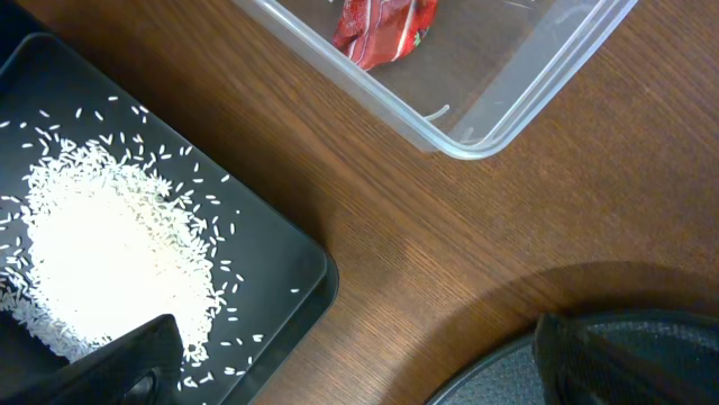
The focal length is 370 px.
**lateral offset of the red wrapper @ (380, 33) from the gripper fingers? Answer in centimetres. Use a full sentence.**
To line the gripper up with the red wrapper @ (380, 33), it needs to move 1.2 centimetres right.

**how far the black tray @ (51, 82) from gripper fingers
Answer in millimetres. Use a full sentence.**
Measured from the fingertips, the black tray @ (51, 82) is 270 millimetres away.

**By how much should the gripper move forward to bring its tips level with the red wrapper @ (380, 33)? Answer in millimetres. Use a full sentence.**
For the fingertips to be even with the red wrapper @ (380, 33), the arm must advance 167 millimetres.

